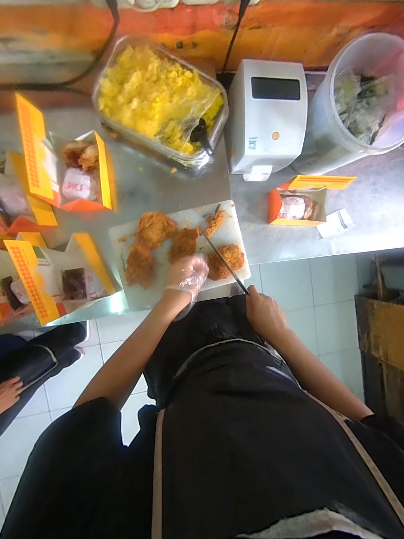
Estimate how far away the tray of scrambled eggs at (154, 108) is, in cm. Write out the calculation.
Opposite edges: (101, 72), (220, 138)
True span ≈ 34.6 cm
Span in the image = √((220 - 101)² + (138 - 72)²) = 136 px
Focal length ≈ 200 px
Depth = focal length × true span / span in the image = 200 × 34.6 / 136 = 50.9 cm
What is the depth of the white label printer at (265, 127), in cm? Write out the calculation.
Opposite edges: (264, 60), (264, 181)
True span ≈ 33.9 cm
Span in the image = 181 - 60 = 121 px
Depth = focal length × true span / span in the image = 200 × 33.9 / 121 = 56.0 cm
